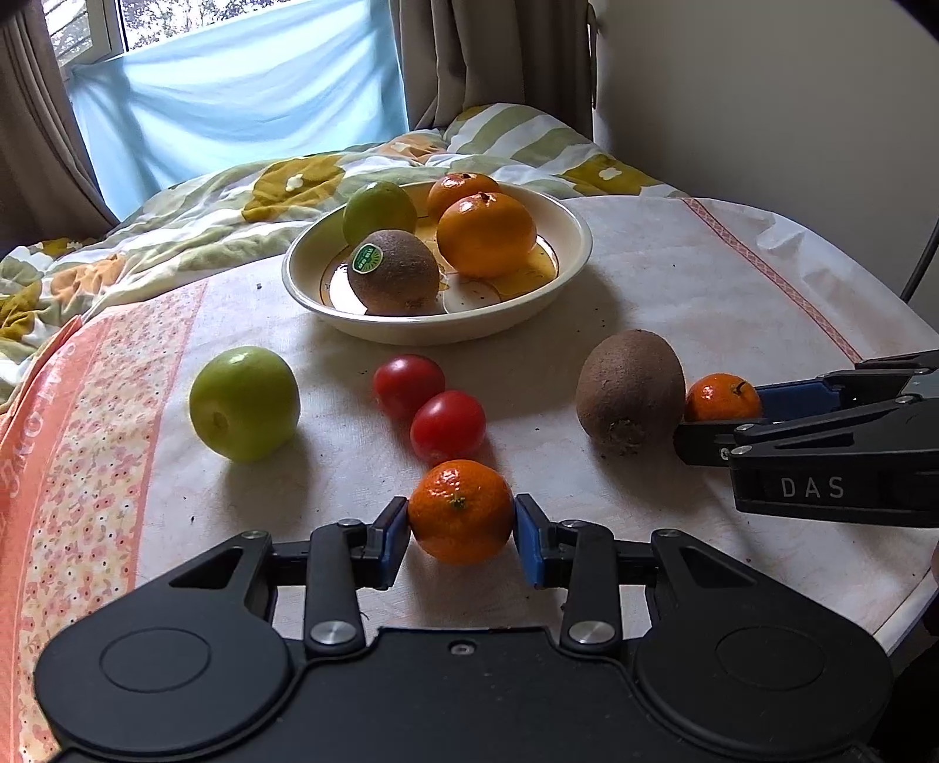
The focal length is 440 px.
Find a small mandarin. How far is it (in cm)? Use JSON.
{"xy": [461, 510], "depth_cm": 13.2}
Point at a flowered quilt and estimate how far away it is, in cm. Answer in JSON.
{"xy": [205, 212], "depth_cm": 85.9}
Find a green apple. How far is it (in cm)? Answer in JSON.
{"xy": [243, 402], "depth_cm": 17.3}
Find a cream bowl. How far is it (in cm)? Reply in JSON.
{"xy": [563, 216], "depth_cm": 28.3}
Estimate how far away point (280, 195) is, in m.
0.838
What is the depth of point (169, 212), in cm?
93.4
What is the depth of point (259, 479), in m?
0.191
